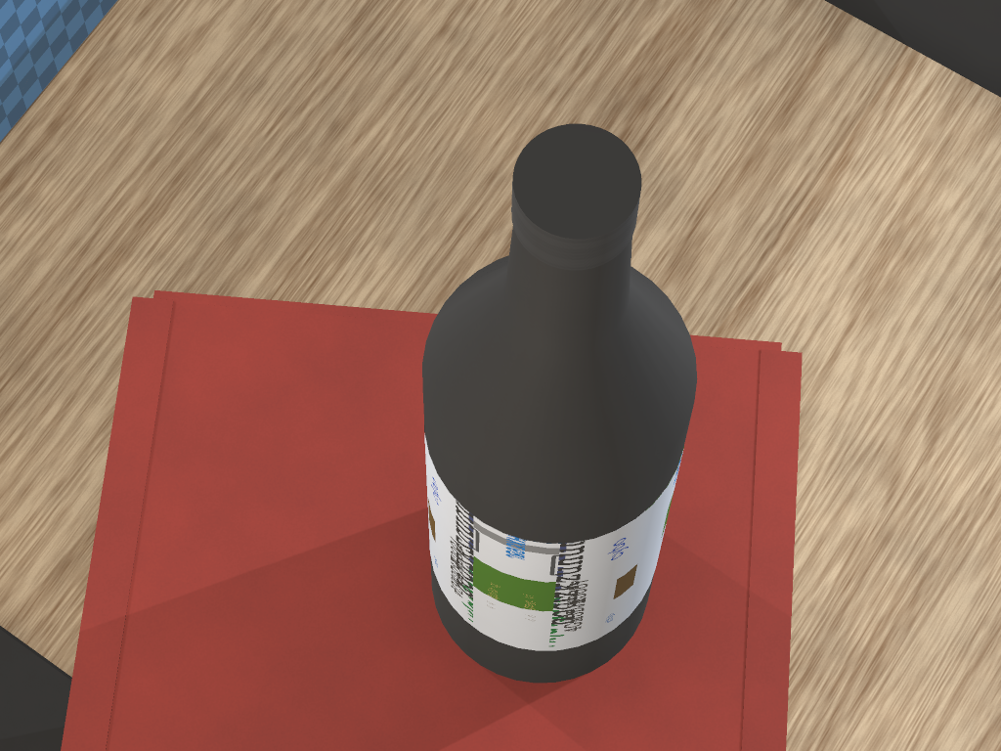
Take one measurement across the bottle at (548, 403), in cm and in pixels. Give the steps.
Actual size: about 7.4 cm
Edge pixels: (424, 408), (694, 398)
Size in pixels = sqrt((694 - 424)^2 + (408 - 398)^2) = 270 px
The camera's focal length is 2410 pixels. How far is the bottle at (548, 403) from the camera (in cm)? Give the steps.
Depth = focal length * actual size / size in pixels = 2410 * 7.4 / 270 = 66.1 cm
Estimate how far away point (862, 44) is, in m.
1.558
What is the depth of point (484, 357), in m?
0.629
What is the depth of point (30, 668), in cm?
138.0
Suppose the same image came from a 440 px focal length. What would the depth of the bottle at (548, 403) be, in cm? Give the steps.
Depth = focal length * actual size / size in pixels = 440 * 7.4 / 270 = 12.1 cm
